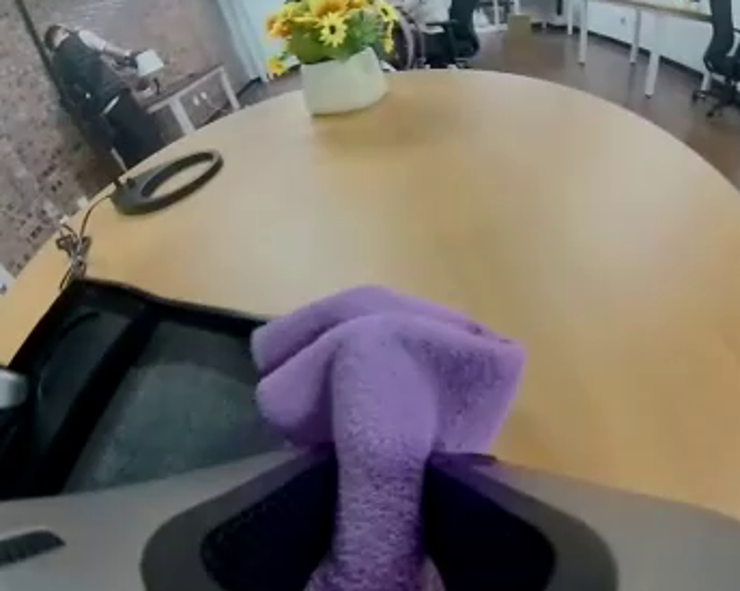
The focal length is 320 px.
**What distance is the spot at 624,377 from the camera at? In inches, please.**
4.9 inches.

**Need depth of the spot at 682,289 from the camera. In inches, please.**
5.5 inches.

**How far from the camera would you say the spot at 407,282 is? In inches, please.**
7.6 inches.

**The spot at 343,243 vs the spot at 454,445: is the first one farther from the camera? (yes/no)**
Yes.

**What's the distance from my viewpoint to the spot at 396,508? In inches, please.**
3.6 inches.

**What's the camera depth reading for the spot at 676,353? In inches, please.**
4.8 inches.

